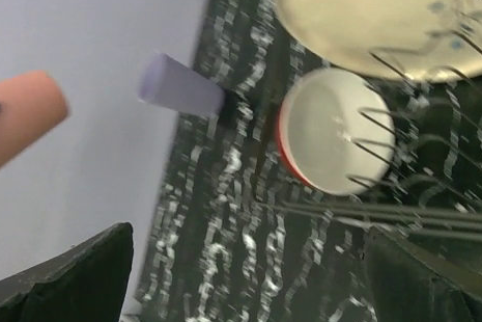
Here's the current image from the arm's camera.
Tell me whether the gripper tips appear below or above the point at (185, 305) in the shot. above
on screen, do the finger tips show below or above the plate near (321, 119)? below
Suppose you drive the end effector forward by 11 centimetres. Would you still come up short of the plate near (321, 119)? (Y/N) Y
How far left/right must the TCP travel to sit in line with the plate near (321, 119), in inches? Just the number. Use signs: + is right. 2.9
